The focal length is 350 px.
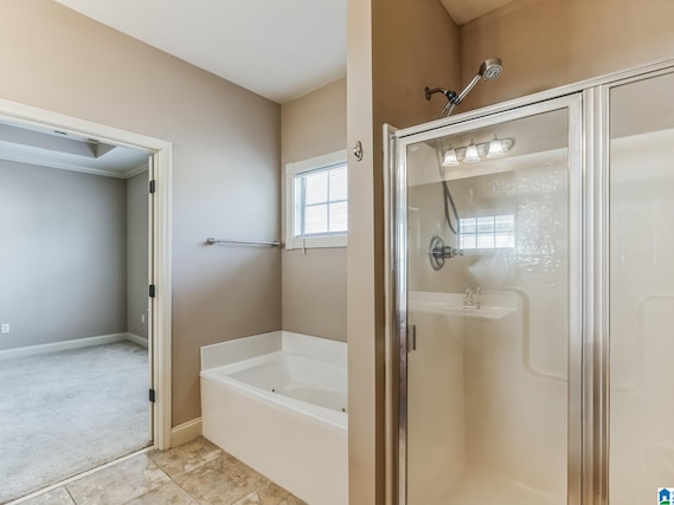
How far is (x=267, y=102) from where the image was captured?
3.02m

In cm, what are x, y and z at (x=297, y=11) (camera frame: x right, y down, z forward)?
(-23, -138, 200)

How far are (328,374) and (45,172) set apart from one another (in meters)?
4.67

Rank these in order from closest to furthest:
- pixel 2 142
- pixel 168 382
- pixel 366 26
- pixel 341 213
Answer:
pixel 366 26, pixel 168 382, pixel 341 213, pixel 2 142

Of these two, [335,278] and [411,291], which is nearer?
[411,291]

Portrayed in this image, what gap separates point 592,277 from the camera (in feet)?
4.07

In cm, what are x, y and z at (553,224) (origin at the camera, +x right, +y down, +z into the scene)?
(104, -14, 173)

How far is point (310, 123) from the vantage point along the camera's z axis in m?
2.92

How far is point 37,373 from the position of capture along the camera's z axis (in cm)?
373

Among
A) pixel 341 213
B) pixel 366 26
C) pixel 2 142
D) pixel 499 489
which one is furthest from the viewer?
pixel 2 142

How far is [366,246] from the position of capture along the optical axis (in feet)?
5.01

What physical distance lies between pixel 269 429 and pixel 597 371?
163cm

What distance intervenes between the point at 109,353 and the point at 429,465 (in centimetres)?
452

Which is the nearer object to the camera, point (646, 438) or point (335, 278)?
point (646, 438)

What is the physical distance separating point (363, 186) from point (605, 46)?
4.61 feet

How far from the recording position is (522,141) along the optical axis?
1648 mm

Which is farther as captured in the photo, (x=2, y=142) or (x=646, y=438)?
(x=2, y=142)

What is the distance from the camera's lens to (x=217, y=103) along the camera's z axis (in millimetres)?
2656

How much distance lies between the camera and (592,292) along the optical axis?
124 centimetres

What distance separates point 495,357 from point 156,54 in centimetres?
289

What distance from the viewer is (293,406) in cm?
191

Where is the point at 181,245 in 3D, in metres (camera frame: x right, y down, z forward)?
(-1.09, -0.05, 2.42)

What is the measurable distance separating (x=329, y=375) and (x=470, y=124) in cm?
200
